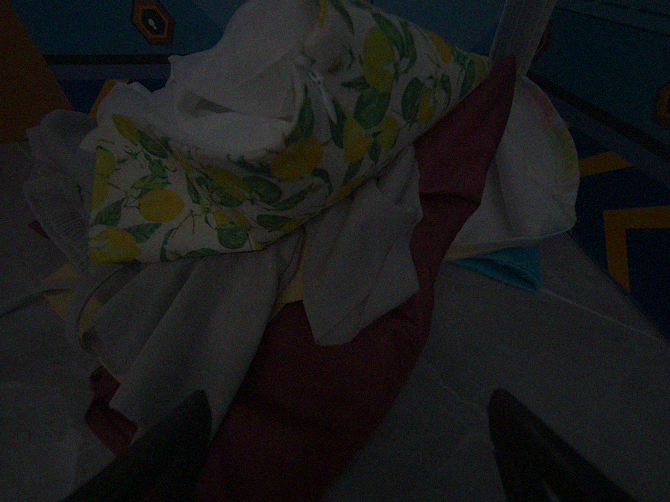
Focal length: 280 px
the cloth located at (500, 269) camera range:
8.9in
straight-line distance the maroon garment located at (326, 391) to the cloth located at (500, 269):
6.5in
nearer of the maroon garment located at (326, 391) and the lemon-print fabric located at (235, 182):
the lemon-print fabric
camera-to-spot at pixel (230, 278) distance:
7.7in
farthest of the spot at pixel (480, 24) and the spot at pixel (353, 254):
the spot at pixel (480, 24)
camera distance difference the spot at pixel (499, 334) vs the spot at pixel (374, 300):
1.3in
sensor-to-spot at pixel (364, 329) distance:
6.6in
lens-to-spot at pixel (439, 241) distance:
7.3in
